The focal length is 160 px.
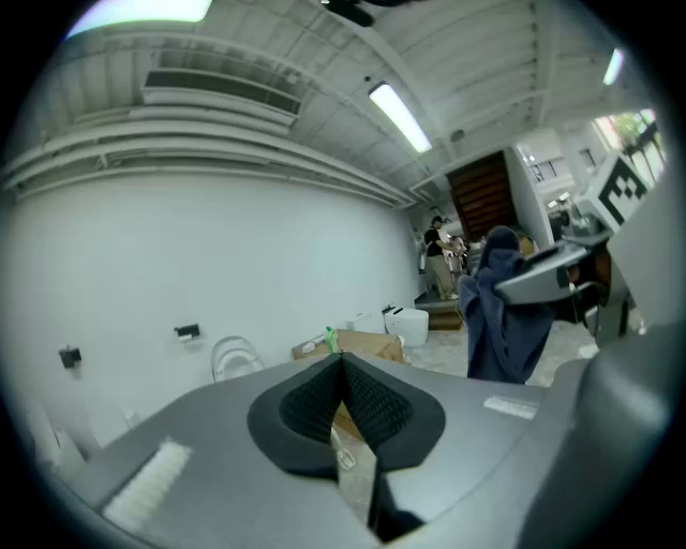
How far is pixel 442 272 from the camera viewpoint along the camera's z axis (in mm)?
2946

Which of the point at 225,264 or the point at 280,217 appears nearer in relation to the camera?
the point at 225,264

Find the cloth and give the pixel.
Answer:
[498, 311]

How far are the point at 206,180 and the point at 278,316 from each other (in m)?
1.449

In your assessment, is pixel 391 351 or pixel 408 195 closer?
pixel 391 351

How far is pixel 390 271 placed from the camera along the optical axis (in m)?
2.874

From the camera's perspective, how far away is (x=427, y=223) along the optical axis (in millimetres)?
4244

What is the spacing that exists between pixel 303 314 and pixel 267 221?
1.008 meters

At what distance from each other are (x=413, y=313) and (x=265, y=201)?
2.360 m

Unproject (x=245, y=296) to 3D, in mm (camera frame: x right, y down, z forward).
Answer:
(-818, 184, 1243)

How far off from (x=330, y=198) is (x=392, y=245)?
1.590 metres

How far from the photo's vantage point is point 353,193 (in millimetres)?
2570

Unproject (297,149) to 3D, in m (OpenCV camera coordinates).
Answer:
(-0.438, -1.206, 1.302)

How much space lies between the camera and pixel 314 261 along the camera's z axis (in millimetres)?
1797

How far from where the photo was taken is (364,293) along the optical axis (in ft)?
7.477

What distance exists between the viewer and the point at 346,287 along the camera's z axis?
2.053 metres

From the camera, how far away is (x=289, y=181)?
1751mm

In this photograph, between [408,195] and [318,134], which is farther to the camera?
[408,195]
